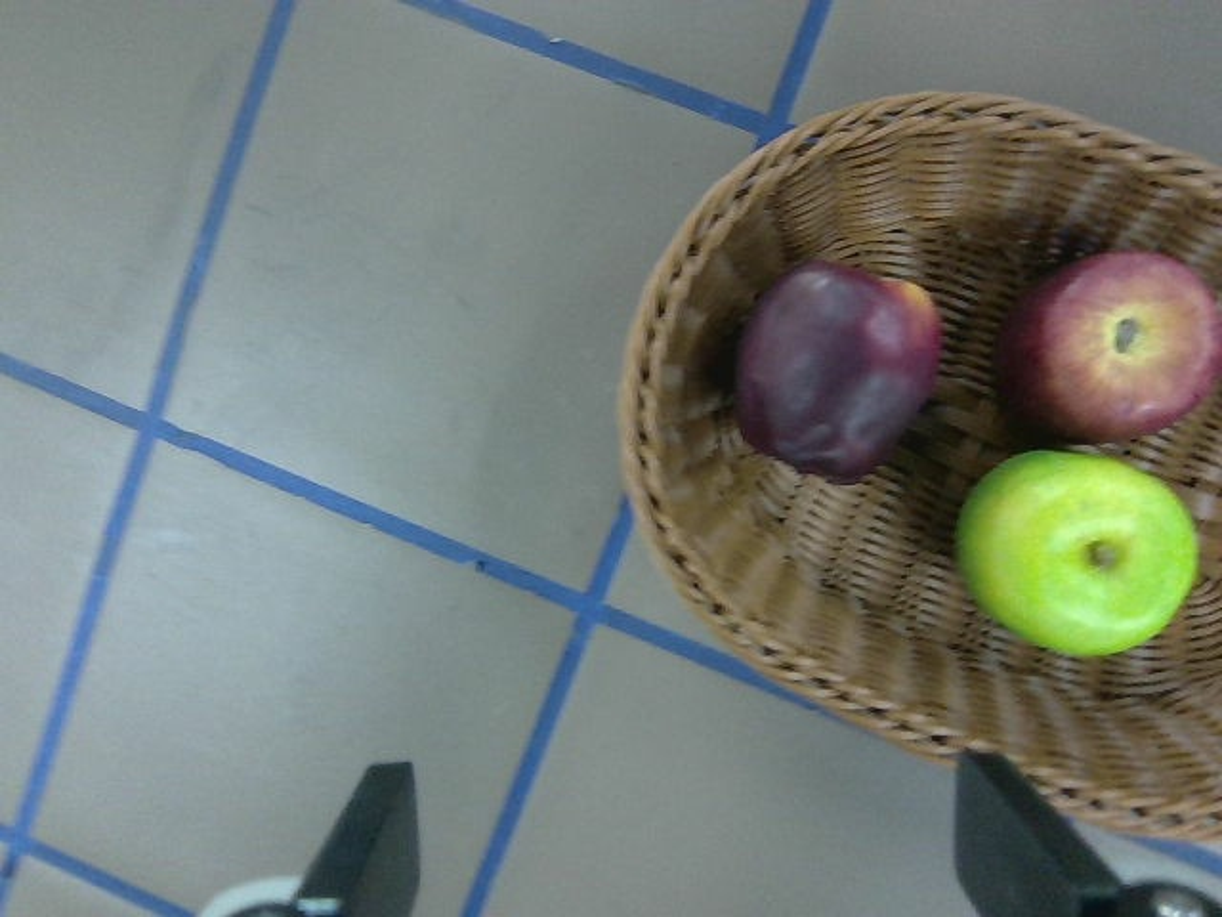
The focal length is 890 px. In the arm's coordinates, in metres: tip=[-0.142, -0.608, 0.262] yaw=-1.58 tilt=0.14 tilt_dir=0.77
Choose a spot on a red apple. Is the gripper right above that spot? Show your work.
Red apple: at (1110, 352)
Going straight down, the gripper lands at: (695, 599)
Offset right in the picture ≈ 0.148 m
Offset up in the picture ≈ 0.091 m
Picture right, in the arm's axes = (cos(yaw), sin(yaw)) = (cos(-1.58), sin(-1.58)) = (-0.009, -1.000)
Picture up, in the arm's axes = (-sin(yaw), cos(yaw)) = (1.000, -0.009)
Move = offset right × picture right + offset up × picture up = 0.148 × (-0.009, -1.000) + 0.091 × (1.000, -0.009) = (0.090, -0.149) m
Target = tip + move = (-0.142, -0.608) + (0.090, -0.149) = (-0.052, -0.757) m
Distance to move = √(0.090² + (-0.149)²) = 0.174 m
Lined up (within 0.02 m)? 0.174 ≥ 0.02, so no
